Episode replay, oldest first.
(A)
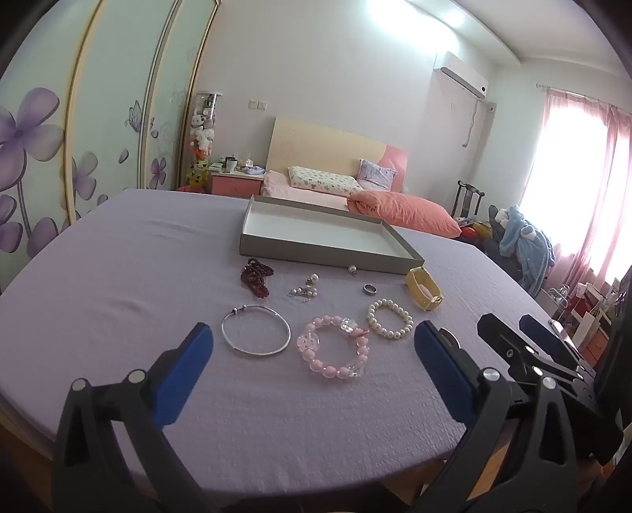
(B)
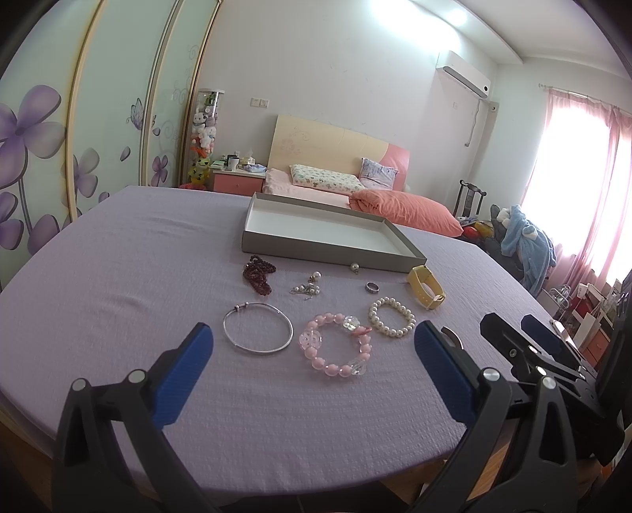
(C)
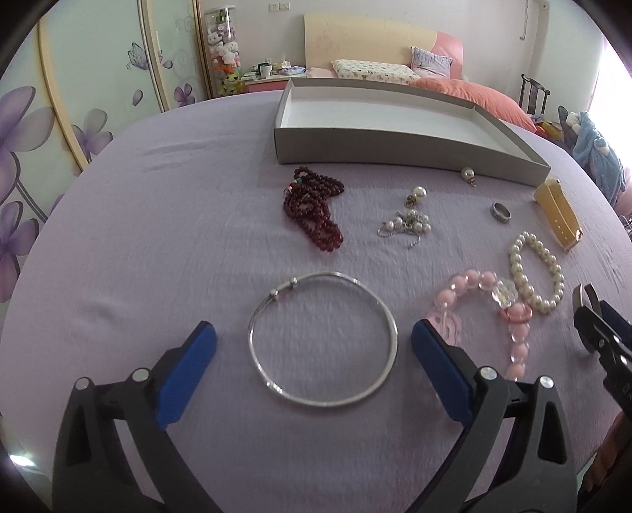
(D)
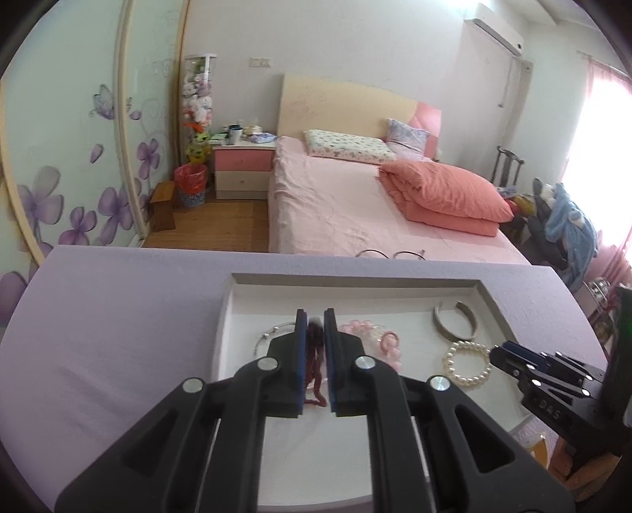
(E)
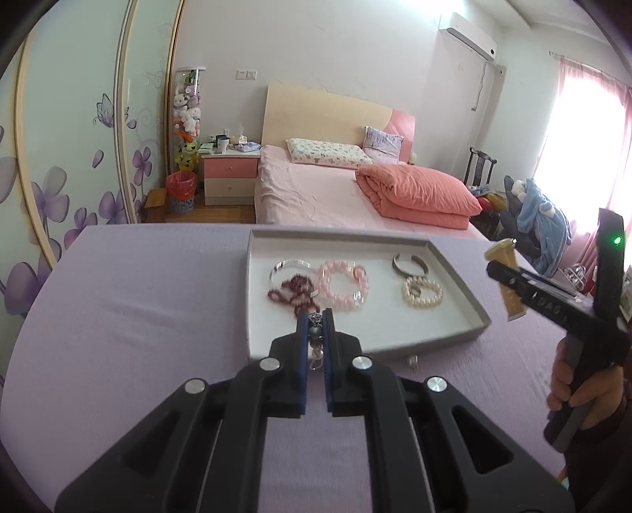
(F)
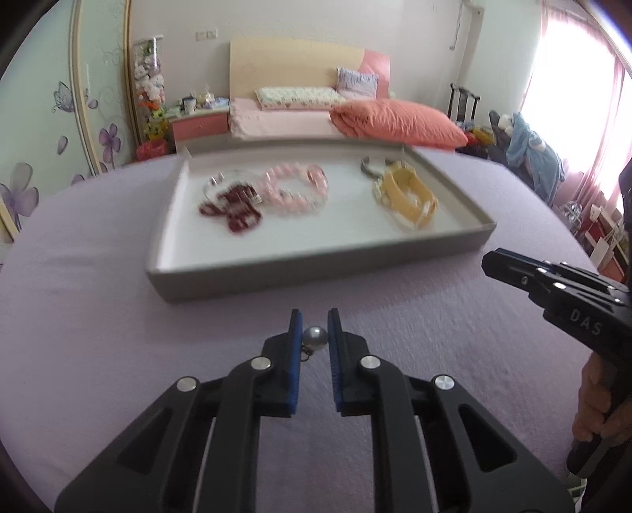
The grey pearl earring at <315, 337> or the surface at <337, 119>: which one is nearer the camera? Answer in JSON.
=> {"estimate": "grey pearl earring at <315, 337>"}
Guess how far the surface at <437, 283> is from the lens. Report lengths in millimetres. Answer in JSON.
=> {"estimate_mm": 195}
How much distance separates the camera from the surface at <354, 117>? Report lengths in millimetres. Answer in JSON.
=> {"estimate_mm": 1146}
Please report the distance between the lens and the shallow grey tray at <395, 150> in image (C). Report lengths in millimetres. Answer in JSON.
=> {"estimate_mm": 191}
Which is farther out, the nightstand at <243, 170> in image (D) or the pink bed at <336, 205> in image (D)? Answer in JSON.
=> {"estimate": "nightstand"}
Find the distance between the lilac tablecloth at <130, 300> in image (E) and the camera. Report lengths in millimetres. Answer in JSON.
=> {"estimate_mm": 241}
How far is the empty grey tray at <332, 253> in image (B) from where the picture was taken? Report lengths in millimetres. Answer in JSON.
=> {"estimate_mm": 384}
